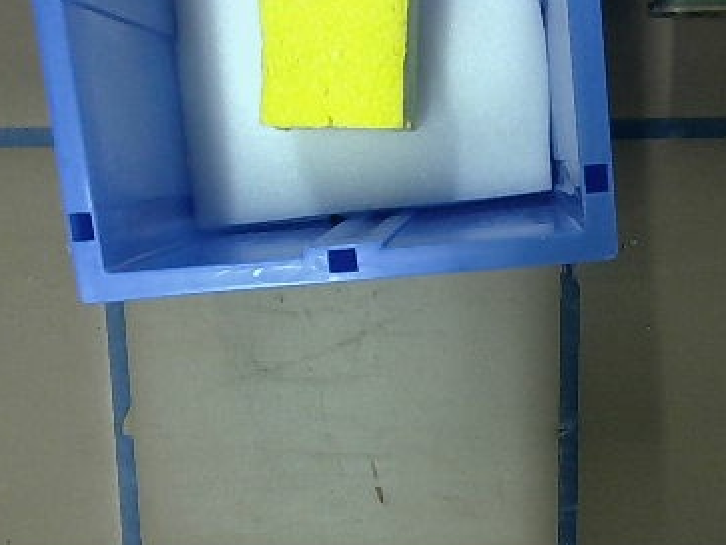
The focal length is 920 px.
Question: Would you say the yellow block at [336, 52] lies more than 650 mm from where the camera is? Answer in JSON.
Answer: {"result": false}

Question: Where along the depth axis is point [244, 528], counting from the camera (mm)? Answer in JSON.
Answer: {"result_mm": 536}

Question: Guess how far the blue bin at [118, 134] is from the lens. In mm, please. Answer in JSON.
Answer: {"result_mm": 399}

Question: what depth is point [92, 14] at
In mm, please. Answer in JSON.
Answer: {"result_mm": 386}

Question: Give me the depth of point [449, 182]. In mm, please. Answer in JSON.
Answer: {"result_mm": 448}

Question: So how far away from us is point [306, 134] in this picture (mm)? Answer in JSON.
Answer: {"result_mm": 452}

Question: Give me the range from the camera to point [415, 478]. In mm, please. Answer in JSON.
Answer: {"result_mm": 515}

